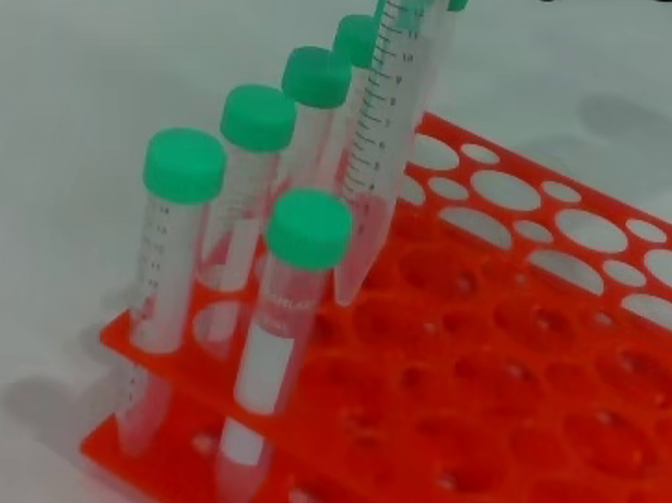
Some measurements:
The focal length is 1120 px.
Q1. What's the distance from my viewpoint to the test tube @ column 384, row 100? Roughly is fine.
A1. About 338 millimeters.

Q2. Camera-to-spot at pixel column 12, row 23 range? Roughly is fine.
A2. About 524 millimeters.

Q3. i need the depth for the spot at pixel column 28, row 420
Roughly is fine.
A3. About 336 millimeters.

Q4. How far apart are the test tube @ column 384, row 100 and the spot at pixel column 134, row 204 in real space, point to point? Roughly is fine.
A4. About 135 millimeters.

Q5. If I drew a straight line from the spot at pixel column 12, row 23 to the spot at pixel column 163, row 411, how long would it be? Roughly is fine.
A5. About 277 millimeters.

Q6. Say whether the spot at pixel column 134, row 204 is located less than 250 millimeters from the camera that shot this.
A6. No.

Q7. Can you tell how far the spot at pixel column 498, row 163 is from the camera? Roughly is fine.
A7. About 475 millimeters.

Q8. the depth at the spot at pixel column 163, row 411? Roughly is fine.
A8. About 318 millimeters.

